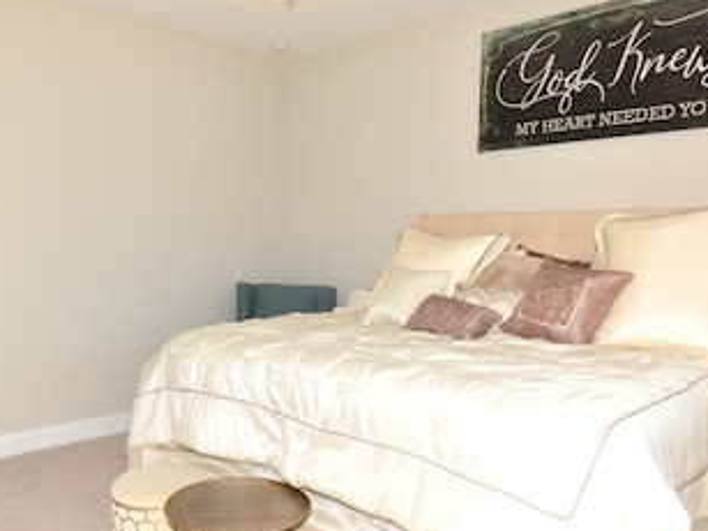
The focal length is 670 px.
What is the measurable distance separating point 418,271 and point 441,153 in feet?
3.90

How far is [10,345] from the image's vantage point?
3800mm

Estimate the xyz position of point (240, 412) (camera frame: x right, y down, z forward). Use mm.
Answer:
(-412, 528, 2341)

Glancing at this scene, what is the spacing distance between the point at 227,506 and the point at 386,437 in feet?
1.73

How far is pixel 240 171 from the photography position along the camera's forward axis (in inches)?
200

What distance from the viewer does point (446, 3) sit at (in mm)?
4179

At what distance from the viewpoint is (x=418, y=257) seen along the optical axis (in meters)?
3.58

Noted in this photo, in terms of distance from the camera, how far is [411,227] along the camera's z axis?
14.1 feet

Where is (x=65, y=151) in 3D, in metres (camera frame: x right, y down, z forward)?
(-1.79, -0.70, 4.03)

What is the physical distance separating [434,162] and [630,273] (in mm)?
1775

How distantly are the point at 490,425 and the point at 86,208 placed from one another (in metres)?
3.26

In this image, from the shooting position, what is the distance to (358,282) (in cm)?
483

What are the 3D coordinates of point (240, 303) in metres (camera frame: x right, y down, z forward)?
(-0.86, 0.29, 4.90)

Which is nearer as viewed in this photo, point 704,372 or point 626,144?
point 704,372

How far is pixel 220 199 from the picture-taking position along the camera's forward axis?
4935mm

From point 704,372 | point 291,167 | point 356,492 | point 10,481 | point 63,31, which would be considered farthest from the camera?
point 291,167

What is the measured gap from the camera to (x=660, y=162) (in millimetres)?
3560

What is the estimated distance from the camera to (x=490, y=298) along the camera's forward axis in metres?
3.20

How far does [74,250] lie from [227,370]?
2157 mm

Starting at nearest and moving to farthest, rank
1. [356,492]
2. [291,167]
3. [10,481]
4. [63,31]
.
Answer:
[356,492] < [10,481] < [63,31] < [291,167]

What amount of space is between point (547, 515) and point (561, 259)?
221cm

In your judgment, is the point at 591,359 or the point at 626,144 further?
the point at 626,144
